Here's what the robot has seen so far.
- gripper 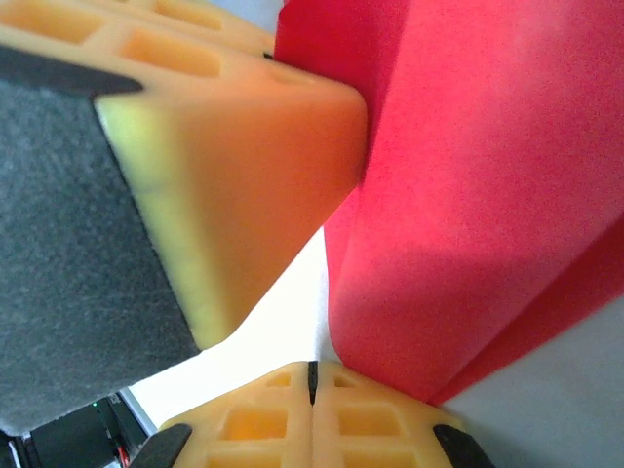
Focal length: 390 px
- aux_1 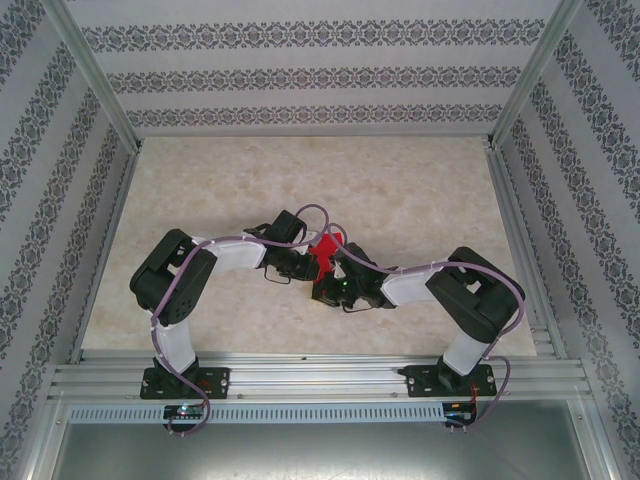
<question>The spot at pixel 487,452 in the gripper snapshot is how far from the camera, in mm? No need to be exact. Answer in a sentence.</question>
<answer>In camera coordinates, the spot at pixel 487,452 in the gripper snapshot has a depth of 65 millimetres.</answer>
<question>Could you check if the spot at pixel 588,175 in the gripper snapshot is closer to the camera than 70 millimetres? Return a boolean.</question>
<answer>True</answer>
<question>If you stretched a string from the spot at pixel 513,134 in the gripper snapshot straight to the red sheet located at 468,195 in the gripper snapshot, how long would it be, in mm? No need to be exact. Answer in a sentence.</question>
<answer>The straight-line distance between the spot at pixel 513,134 in the gripper snapshot and the red sheet located at 468,195 in the gripper snapshot is 10 millimetres.</answer>
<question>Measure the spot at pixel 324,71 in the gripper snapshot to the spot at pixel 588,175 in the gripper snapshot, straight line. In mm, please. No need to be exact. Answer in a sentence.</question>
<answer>The real-world distance between the spot at pixel 324,71 in the gripper snapshot and the spot at pixel 588,175 in the gripper snapshot is approximately 40 millimetres.</answer>
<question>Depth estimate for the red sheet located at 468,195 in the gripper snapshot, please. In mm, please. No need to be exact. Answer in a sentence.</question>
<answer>From the lens, the red sheet located at 468,195 in the gripper snapshot is about 54 millimetres away.</answer>
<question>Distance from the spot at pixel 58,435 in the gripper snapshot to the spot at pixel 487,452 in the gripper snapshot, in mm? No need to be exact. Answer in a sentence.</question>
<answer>As the crow flies, the spot at pixel 487,452 in the gripper snapshot to the spot at pixel 58,435 in the gripper snapshot is 379 millimetres.</answer>
